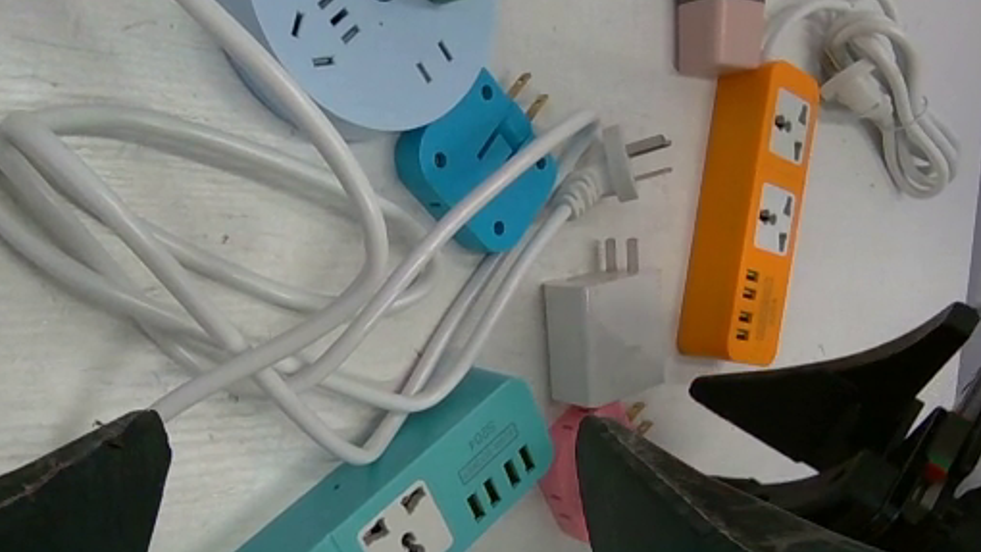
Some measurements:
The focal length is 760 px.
If you scanned the image starting at its left edge, which would you reach last, the plug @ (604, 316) or the orange power strip?

the orange power strip

If the wrist camera rolled 180 degrees about its lens axis, on which side of the orange power strip would the plug appear, right or left?

right

